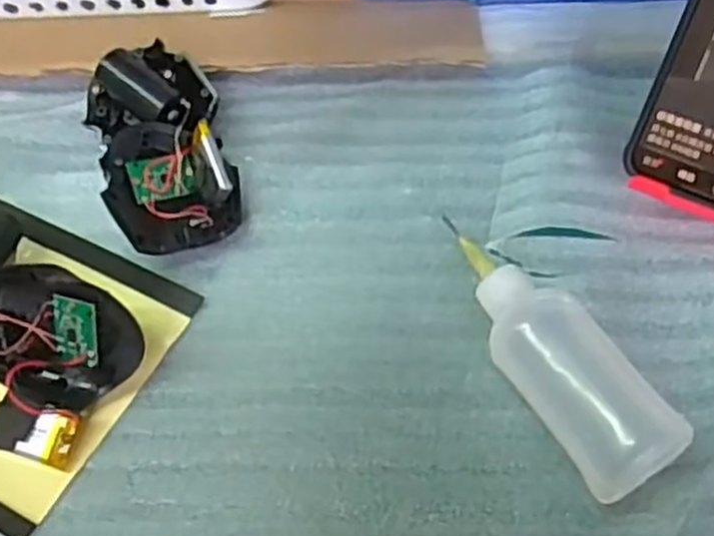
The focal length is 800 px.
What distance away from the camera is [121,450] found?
0.955ft

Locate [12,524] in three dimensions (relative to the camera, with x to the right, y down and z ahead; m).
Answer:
(-0.116, 0.086, 0.274)

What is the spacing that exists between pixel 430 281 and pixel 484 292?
0.113 ft

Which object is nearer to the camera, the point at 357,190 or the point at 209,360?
the point at 209,360

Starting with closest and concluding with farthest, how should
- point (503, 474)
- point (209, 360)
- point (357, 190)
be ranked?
point (503, 474) < point (209, 360) < point (357, 190)

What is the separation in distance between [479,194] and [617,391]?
0.113m

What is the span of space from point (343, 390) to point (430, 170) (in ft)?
0.368

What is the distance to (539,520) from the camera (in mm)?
268

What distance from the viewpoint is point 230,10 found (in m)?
0.417

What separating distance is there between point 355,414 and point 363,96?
16.0 centimetres

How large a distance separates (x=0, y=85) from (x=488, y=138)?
23.4cm

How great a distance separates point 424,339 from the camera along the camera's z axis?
1.004 ft

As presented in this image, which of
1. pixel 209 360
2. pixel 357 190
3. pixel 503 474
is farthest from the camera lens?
pixel 357 190

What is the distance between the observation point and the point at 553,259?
31.5 cm

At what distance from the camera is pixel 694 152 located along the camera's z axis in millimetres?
300

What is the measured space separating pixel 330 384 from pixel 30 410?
0.106 m

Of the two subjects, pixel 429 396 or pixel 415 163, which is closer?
pixel 429 396

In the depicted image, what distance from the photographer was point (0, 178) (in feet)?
1.184

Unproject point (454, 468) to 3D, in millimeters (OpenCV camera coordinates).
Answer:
(34, 70, 279)

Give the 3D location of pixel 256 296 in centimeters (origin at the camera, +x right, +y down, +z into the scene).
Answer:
(-4.0, 1.2, 32.2)

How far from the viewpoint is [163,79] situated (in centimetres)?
35.5

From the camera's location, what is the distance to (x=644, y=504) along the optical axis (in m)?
0.268
